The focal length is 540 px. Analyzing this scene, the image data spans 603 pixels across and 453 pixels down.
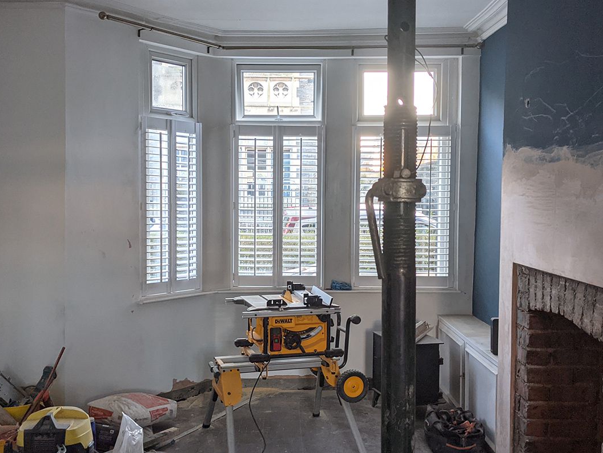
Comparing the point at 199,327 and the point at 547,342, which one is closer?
the point at 547,342

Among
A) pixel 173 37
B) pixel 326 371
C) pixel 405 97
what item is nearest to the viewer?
pixel 405 97

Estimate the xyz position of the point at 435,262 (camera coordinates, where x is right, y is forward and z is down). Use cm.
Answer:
(116, 473, 31)

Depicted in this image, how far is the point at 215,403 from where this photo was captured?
3.99 meters

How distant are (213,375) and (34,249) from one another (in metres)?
1.61

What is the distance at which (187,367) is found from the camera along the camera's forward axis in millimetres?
4650

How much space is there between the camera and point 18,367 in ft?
12.5

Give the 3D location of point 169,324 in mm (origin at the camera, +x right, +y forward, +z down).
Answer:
(-1098, 4492, 812)

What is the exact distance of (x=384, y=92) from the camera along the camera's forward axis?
4.77 metres

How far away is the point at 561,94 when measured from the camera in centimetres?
257

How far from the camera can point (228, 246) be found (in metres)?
4.80

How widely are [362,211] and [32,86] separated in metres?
2.78

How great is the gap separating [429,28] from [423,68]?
39 centimetres

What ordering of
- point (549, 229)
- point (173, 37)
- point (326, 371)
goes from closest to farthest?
point (549, 229) < point (326, 371) < point (173, 37)

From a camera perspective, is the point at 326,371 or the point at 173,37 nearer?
the point at 326,371

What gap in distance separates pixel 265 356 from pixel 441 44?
9.79ft

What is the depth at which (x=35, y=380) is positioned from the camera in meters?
3.84

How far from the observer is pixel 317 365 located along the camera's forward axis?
11.4ft

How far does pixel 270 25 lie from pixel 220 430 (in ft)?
10.5

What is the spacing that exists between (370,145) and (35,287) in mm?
2883

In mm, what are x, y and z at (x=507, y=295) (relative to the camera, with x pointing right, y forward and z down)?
(1171, 3096, 390)

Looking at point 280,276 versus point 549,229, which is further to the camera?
point 280,276

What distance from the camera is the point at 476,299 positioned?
15.1 feet
